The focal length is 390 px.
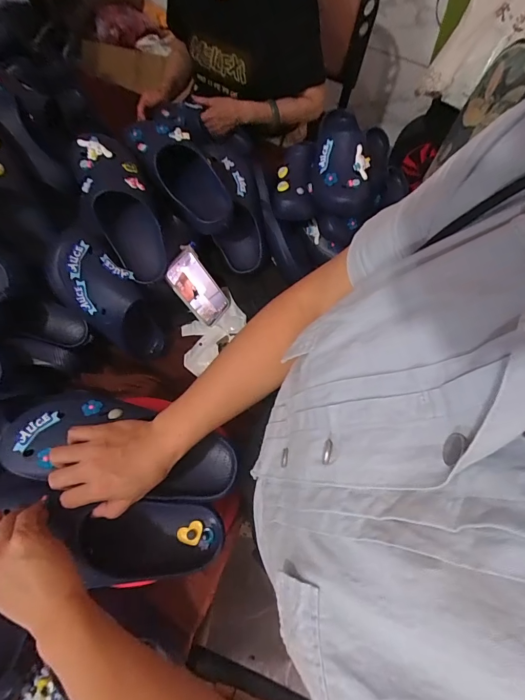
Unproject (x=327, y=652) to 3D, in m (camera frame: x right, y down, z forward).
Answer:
(0.034, 0.158, 0.203)

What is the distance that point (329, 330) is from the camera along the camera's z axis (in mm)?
267

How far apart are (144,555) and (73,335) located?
0.45 metres

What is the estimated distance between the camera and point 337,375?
24.7cm

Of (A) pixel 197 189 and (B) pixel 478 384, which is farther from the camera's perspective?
(A) pixel 197 189

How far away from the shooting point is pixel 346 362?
24.4 cm

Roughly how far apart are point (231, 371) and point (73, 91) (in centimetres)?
101.1

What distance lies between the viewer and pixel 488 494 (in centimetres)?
15.6

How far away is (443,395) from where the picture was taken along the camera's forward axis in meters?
0.19

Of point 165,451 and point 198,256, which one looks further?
point 198,256

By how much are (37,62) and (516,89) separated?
1.07m

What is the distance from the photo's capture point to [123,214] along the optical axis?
26.83 inches

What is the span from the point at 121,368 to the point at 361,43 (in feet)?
3.95

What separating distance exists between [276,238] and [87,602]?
0.72m

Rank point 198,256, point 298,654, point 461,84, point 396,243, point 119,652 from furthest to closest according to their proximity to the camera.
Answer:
1. point 461,84
2. point 198,256
3. point 119,652
4. point 396,243
5. point 298,654

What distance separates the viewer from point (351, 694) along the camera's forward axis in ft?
0.63

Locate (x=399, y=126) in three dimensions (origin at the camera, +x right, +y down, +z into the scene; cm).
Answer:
(61.2, -99.6, 172.7)

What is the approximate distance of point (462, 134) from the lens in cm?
76.0

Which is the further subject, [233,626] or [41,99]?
[233,626]

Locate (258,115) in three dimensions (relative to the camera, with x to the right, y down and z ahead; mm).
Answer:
(-10, -629, 1035)

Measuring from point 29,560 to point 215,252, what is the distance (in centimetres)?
62.3

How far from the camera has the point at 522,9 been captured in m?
0.87

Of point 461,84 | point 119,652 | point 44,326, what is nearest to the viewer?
point 119,652
